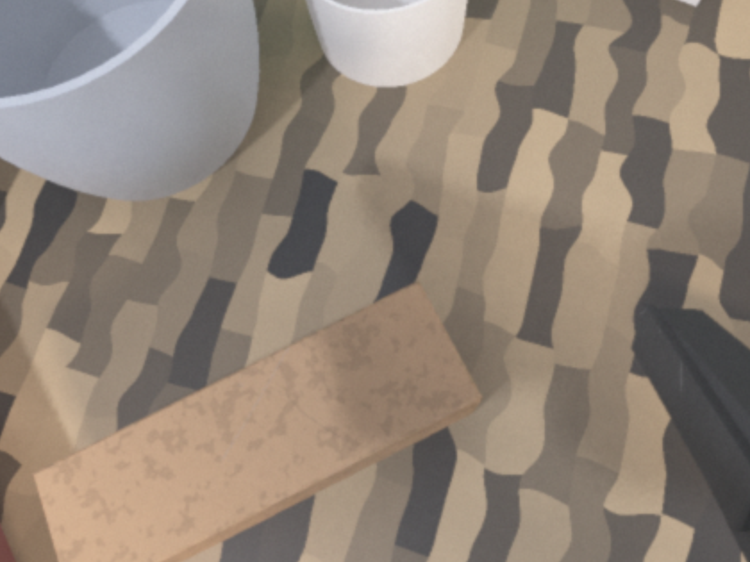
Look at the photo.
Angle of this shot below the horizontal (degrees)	73
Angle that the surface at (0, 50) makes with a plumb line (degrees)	11
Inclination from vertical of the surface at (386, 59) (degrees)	2
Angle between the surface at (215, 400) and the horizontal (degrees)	0
